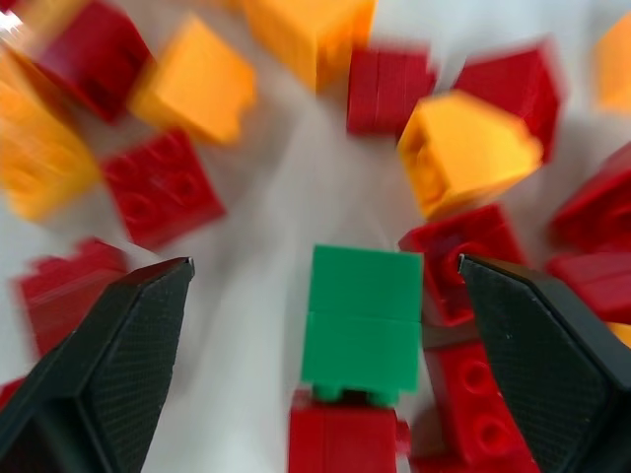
[INFO] point <197, 208> ↔ point <439, 57> distance (cm): 11.1
[INFO] viewer distance to point <371, 409> (cm): 10.0
[INFO] measured distance point <479, 60> to point <103, 86> (cm): 13.0
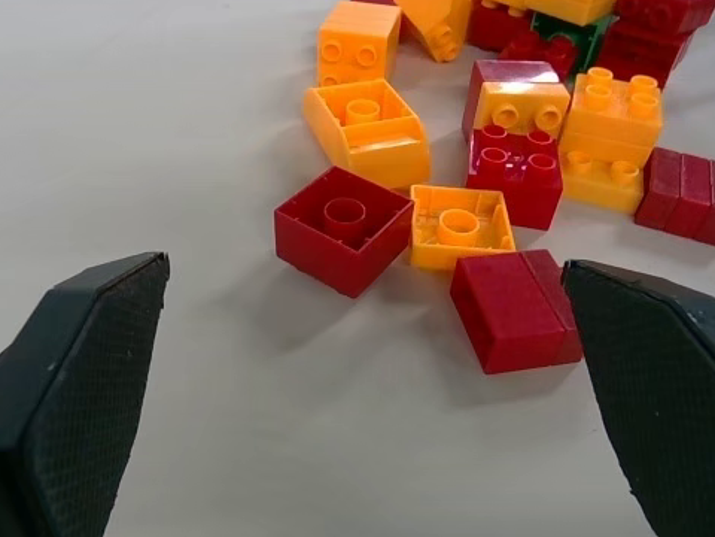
[INFO] point <598, 151> ↔ point <134, 385> distance (cm): 19.4
[INFO] viewer distance to point <472, 55> (cm): 30.9
[INFO] measured distance point <499, 227> to point <604, 41> (cm): 14.6
